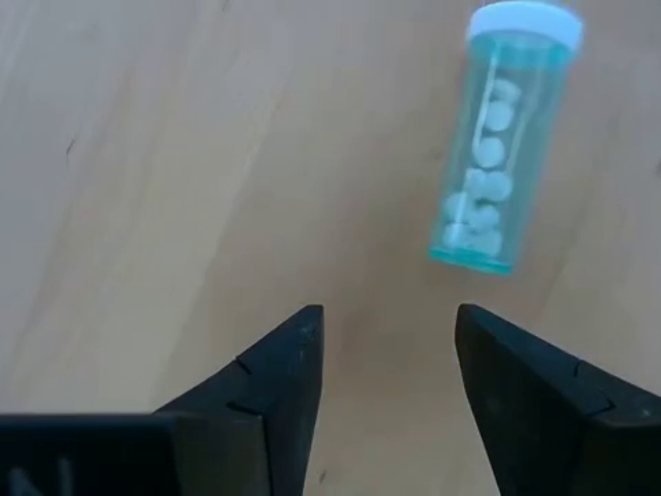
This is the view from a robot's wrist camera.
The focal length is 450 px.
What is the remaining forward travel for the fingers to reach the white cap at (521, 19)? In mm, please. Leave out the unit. 21
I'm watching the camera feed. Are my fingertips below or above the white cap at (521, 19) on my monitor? below
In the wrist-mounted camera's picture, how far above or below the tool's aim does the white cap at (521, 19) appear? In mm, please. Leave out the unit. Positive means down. -71
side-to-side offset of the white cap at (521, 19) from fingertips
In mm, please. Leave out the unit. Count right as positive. +32
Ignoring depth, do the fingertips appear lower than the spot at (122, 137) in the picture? yes
